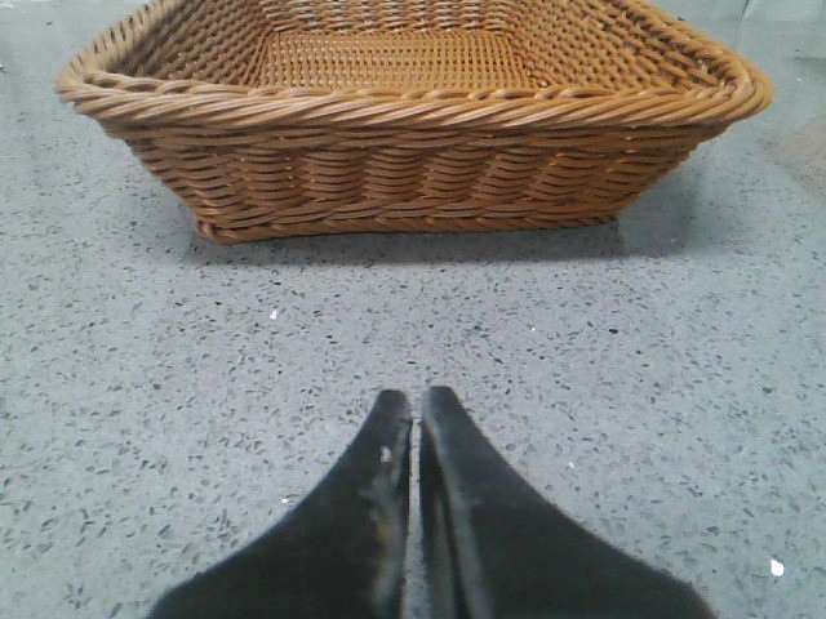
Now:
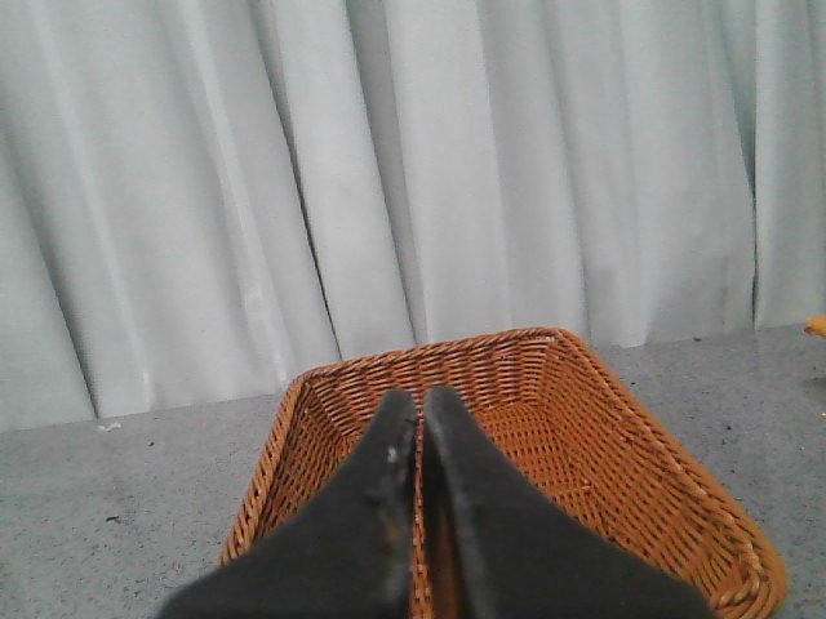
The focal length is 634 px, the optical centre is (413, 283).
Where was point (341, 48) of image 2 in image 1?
out of view
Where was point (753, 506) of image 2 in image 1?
hidden
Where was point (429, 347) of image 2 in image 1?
out of view
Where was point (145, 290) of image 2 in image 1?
out of view
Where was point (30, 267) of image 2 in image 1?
out of view
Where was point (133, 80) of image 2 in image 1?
out of view
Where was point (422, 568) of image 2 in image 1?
on the gripper
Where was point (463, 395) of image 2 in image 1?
[421, 12]
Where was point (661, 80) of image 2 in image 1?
out of view
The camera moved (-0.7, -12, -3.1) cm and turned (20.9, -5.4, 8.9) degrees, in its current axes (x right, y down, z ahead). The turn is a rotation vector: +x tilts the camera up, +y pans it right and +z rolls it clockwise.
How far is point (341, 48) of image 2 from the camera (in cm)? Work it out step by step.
In image 1: out of view, so can't triangulate
Estimated depth ~ 59.9 cm
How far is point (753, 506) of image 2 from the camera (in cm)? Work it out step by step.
In image 1: hidden, so can't triangulate
Estimated depth ~ 39.4 cm
